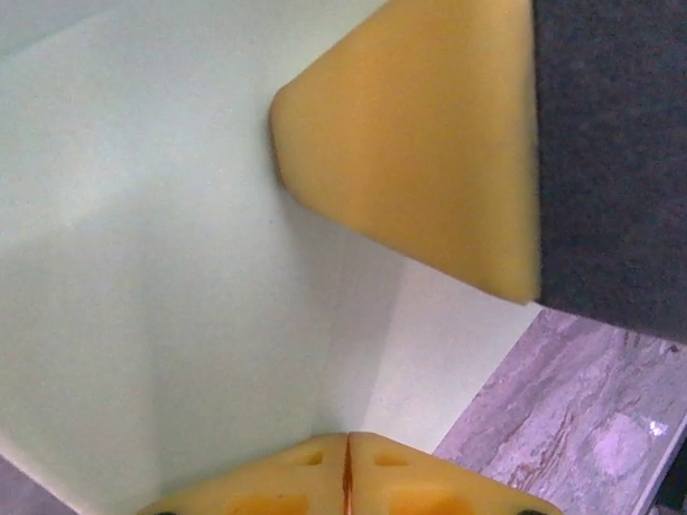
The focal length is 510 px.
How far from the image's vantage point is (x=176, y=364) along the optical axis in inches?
2.74

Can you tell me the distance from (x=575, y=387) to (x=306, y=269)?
109 millimetres

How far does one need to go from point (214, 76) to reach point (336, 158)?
2.1 cm

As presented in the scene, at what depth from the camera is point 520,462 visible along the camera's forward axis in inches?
5.40

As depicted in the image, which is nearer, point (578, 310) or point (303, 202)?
point (578, 310)

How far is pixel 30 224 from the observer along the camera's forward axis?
56 millimetres

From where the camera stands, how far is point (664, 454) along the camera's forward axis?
0.713ft

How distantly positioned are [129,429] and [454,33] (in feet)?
0.20

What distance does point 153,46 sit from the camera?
0.204ft

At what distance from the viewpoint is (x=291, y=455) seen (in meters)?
0.08

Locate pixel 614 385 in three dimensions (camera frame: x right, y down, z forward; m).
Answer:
(0.091, 0.043, 0.170)

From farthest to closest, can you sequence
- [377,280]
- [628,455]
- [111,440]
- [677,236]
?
1. [628,455]
2. [377,280]
3. [111,440]
4. [677,236]

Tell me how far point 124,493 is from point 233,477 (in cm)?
1.5

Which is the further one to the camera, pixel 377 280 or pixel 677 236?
pixel 377 280

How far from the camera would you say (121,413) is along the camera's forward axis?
0.07m

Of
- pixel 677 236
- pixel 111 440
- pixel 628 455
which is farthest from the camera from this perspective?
pixel 628 455

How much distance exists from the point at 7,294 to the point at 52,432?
1.8 cm

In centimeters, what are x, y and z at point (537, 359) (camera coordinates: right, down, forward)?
(5.1, 2.7, 13.4)

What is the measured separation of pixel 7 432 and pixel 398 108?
0.06 m

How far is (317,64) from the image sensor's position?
62mm

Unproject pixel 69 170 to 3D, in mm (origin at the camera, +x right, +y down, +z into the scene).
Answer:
(-31, -10, 58)

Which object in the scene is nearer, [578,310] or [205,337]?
[578,310]

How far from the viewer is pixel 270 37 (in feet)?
0.24
